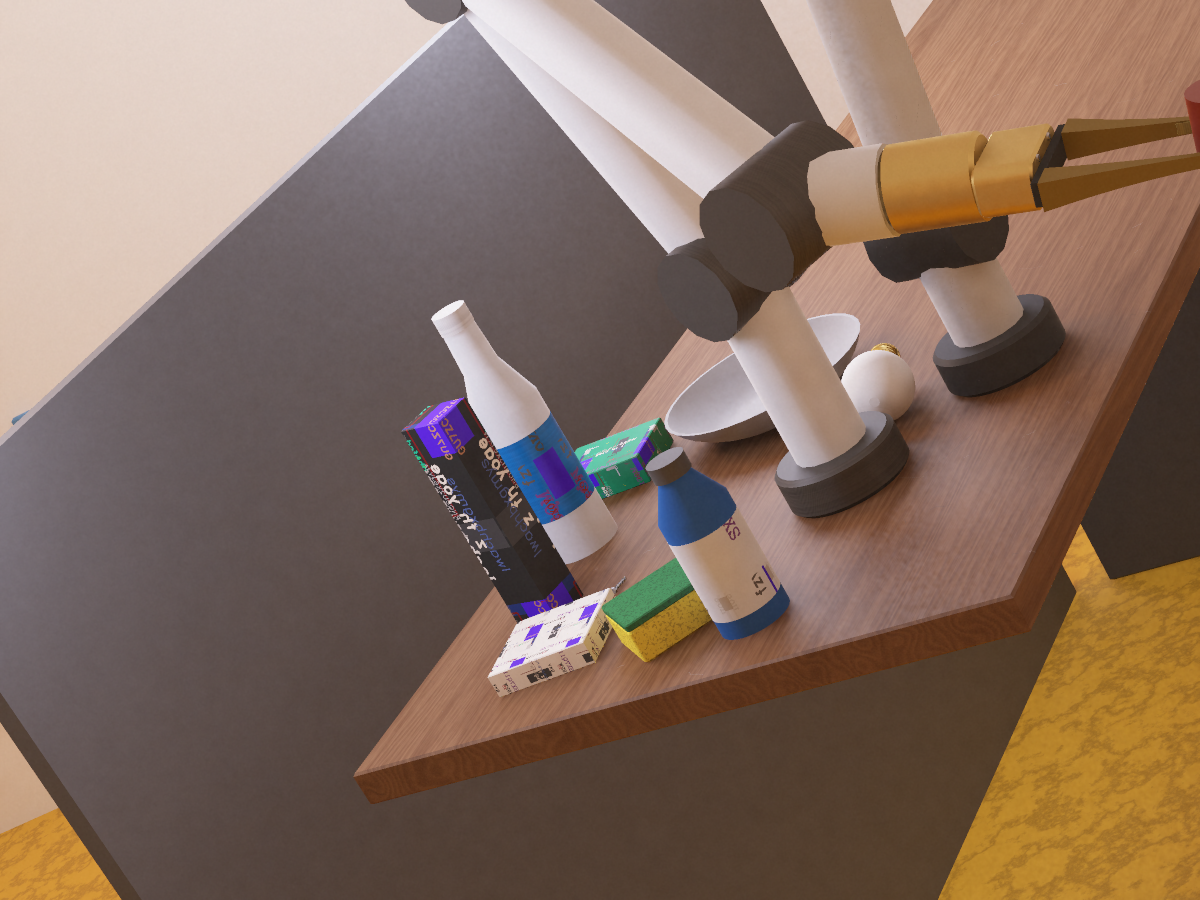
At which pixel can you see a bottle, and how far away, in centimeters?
(715, 548), 201.2 centimeters

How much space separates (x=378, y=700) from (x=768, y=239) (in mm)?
989

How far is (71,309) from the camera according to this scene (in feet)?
16.009

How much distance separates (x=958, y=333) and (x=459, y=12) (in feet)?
1.505

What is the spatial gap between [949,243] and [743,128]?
352 millimetres

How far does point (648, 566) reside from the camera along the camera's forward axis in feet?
7.405

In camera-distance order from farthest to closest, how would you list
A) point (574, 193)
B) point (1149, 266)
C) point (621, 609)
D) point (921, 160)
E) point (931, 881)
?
point (931, 881) → point (574, 193) → point (1149, 266) → point (621, 609) → point (921, 160)

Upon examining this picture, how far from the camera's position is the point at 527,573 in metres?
2.238

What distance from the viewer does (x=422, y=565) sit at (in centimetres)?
276.3

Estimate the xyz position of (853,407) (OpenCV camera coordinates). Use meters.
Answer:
(0.192, -0.032, 2.167)

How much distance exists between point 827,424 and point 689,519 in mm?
188

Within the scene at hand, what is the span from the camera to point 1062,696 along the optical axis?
3.669 m

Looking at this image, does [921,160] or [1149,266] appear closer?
[921,160]

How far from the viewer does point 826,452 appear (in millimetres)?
2151

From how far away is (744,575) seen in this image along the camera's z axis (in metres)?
2.021

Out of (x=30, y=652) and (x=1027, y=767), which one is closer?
(x=30, y=652)

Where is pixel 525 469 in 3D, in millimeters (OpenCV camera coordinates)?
(-60, 16, 2323)

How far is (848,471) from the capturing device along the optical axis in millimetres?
2134
